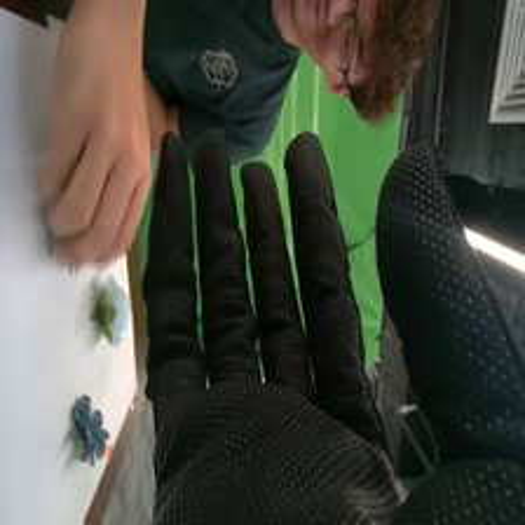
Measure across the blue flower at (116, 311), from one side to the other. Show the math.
Physical size ≈ 3.6 cm
Opposite edges: (97, 311), (127, 311)
Size in pixels = 127 - 97 = 30 px
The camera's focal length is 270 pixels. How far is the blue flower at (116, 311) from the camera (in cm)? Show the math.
Distance from the camera = focal length * physical size / size in pixels = 270 * 3.6 / 30 = 32.4 cm
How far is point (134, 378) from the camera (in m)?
0.424
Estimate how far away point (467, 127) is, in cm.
206.0
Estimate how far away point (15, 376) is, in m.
0.210
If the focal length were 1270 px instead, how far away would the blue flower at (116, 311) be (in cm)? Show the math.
Distance from the camera = focal length * physical size / size in pixels = 1270 * 3.6 / 30 = 152.4 cm
